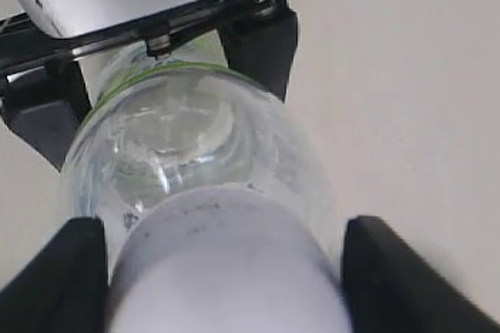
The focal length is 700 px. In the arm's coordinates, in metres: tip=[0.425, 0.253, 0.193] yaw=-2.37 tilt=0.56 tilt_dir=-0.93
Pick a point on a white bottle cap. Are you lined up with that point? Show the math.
White bottle cap: at (227, 323)
Where the gripper would land: (227, 272)
Offset right in the picture ≈ -0.002 m
Offset up in the picture ≈ -0.005 m
Picture right, in the arm's axes = (cos(yaw), sin(yaw)) = (cos(-2.37), sin(-2.37)) = (-0.717, -0.697)
Picture up, in the arm's axes = (-sin(yaw), cos(yaw)) = (0.697, -0.717)
Move = offset right * picture right + offset up * picture up = -0.002 * (-0.717, -0.697) + (-0.005) * (0.697, -0.717) = (-0.002, 0.005) m
New position = tip + move = (0.425, 0.253) + (-0.002, 0.005) = (0.423, 0.258) m
Distance to move = sqrt((-0.002)^2 + 0.005^2) = 0.005 m
Lined up (within 0.02 m)? 0.005 < 0.02, so yes
